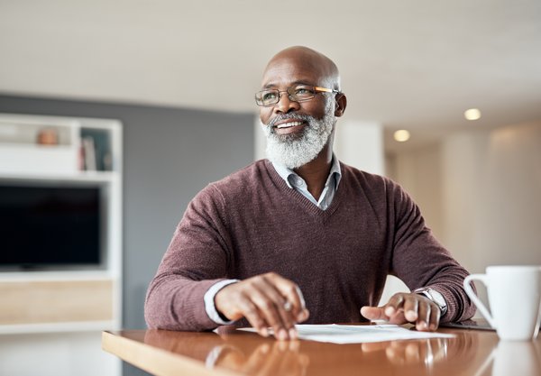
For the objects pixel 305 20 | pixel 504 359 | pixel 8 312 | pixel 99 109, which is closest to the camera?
pixel 504 359

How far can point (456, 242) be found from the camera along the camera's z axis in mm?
7859

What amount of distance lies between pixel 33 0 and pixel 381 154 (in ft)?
13.5

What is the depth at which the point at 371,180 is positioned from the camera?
1736mm

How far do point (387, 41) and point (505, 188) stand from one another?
12.3ft

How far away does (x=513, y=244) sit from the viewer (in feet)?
24.7

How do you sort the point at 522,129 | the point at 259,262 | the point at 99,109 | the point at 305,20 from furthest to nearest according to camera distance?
the point at 522,129
the point at 99,109
the point at 305,20
the point at 259,262

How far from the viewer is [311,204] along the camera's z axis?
1594 millimetres

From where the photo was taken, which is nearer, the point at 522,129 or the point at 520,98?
the point at 520,98

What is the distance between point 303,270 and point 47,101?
4.62m

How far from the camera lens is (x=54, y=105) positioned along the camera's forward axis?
224 inches

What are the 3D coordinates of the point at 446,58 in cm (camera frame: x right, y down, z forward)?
(121, -89, 478)

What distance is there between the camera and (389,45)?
4.46 metres

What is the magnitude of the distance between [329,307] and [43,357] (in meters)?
4.27

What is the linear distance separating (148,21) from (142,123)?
2142 mm

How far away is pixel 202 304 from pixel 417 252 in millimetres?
686

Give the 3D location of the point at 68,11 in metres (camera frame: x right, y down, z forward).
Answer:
(-1.10, -0.96, 3.76)

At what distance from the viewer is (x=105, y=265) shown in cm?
547

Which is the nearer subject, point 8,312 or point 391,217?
point 391,217

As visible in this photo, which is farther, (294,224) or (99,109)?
(99,109)

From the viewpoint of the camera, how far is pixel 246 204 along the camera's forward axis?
1.55 m

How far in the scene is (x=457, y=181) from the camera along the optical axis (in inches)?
308

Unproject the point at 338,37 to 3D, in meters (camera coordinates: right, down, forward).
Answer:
(0.42, -0.93, 4.29)
